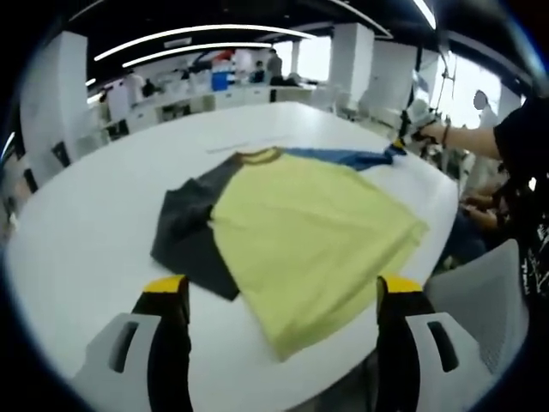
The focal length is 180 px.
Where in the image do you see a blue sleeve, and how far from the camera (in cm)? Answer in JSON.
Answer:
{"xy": [340, 157], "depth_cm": 48.9}

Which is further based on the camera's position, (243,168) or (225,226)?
(243,168)

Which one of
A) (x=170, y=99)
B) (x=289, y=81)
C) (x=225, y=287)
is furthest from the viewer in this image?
(x=289, y=81)

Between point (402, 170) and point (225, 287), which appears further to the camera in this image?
point (402, 170)

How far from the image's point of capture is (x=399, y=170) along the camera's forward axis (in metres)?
0.47

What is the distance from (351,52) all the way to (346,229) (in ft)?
14.98

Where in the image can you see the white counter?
(103,206)

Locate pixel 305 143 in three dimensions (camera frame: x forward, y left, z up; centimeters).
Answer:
(55.8, -7.9, 18.6)

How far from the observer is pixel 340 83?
11.786ft

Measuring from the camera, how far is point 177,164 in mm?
437

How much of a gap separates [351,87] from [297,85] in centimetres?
182.6

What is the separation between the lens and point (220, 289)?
19.9 centimetres

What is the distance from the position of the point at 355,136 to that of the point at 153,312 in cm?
77.2

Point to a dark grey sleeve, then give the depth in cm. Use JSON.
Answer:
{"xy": [189, 232], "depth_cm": 25.8}

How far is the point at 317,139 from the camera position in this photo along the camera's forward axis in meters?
0.60

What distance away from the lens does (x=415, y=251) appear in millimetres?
247

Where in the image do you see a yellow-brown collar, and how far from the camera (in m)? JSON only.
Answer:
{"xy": [260, 155], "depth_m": 0.462}

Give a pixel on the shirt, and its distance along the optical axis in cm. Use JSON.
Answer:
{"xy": [309, 232], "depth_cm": 27.9}

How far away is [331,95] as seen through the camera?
2314 mm

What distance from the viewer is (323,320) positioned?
173 millimetres

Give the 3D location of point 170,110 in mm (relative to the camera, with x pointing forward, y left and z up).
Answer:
(3318, 2609, 2164)

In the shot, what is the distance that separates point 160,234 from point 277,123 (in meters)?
0.64
